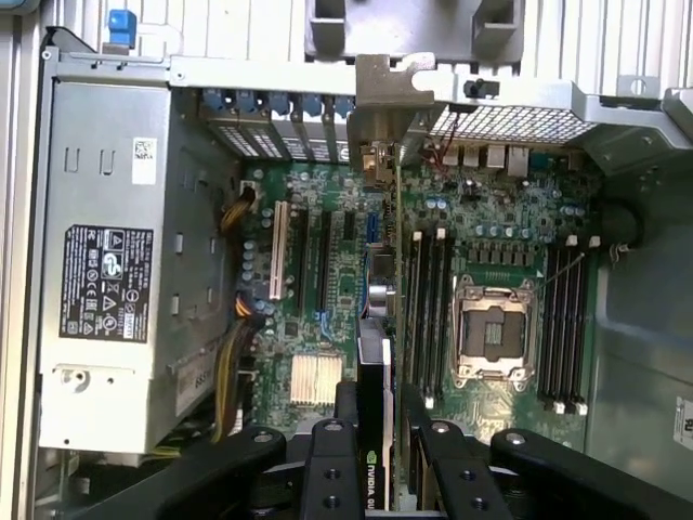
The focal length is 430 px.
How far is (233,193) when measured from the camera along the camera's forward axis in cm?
36.5

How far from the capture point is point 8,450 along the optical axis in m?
0.240

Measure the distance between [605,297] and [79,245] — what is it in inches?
16.02

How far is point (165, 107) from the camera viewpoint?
0.238 metres

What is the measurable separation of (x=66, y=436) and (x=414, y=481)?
0.223 metres

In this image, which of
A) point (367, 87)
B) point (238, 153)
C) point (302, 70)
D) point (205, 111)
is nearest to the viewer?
point (367, 87)

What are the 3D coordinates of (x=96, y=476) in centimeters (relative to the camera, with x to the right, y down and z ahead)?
(-17.1, 14.4, 28.9)

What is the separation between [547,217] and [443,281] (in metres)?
0.110

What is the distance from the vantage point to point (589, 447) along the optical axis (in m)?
0.380

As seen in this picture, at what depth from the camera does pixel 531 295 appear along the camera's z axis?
38.2 cm

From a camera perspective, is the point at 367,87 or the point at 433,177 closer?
the point at 367,87

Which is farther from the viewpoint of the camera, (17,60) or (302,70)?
(17,60)

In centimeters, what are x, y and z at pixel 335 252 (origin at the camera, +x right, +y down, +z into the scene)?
(-1.1, -1.0, 38.3)

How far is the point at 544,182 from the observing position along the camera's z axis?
38.2 centimetres

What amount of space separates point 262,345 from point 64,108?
0.233m

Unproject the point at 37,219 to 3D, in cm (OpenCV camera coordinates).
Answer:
(-17.4, -2.5, 23.7)

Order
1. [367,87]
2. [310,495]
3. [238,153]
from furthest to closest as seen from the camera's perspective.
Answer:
[238,153] > [367,87] > [310,495]

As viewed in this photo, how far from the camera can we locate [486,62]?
1.314 ft

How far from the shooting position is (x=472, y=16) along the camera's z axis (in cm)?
39.5

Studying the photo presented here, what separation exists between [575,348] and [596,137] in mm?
184

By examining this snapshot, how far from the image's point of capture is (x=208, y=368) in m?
0.341

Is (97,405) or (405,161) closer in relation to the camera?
(97,405)

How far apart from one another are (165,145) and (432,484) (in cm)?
22.0
